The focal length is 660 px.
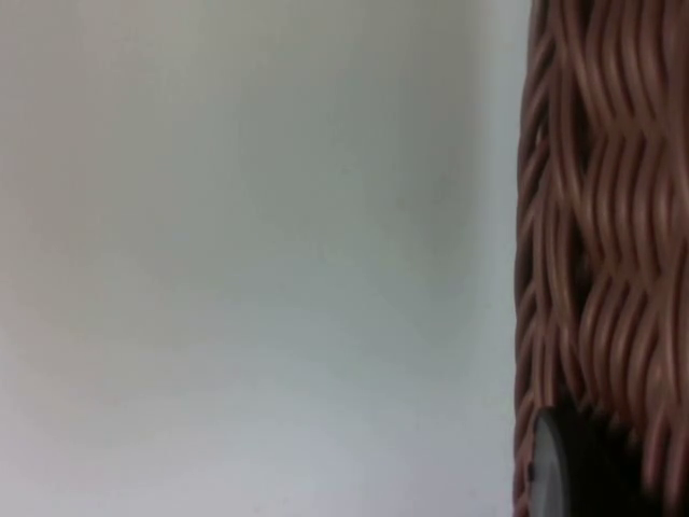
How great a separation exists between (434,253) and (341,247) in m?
0.05

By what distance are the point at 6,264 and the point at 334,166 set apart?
13.2 cm

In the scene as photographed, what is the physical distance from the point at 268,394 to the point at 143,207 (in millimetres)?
95

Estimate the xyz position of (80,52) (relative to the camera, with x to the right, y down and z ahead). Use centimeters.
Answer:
(-9.5, -7.7, 23.6)

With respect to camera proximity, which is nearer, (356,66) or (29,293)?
(29,293)

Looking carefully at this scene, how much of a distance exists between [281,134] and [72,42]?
8.3cm

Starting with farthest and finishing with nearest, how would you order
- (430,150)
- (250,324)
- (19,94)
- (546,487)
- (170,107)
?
(430,150)
(250,324)
(170,107)
(19,94)
(546,487)

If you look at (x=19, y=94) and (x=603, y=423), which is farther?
(x=19, y=94)

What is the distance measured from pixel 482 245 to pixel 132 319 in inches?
6.62

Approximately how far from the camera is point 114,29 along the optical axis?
0.789ft

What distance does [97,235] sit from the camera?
24.7 centimetres

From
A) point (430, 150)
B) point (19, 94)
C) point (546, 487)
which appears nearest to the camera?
point (546, 487)

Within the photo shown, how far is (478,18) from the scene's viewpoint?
1.011ft

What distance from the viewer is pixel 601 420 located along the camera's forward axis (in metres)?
0.13

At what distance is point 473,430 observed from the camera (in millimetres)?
340

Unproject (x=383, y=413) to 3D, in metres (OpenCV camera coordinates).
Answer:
(0.017, 0.068, 0.315)

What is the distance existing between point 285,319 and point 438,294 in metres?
0.08

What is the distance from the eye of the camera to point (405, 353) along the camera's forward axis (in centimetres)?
31.5

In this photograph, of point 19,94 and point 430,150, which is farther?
point 430,150

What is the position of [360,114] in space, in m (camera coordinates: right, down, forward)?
(0.005, -0.068, 0.288)

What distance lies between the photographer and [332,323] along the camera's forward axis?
0.30m

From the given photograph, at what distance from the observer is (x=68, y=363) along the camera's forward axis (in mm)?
248

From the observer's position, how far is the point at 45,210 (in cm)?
23.8
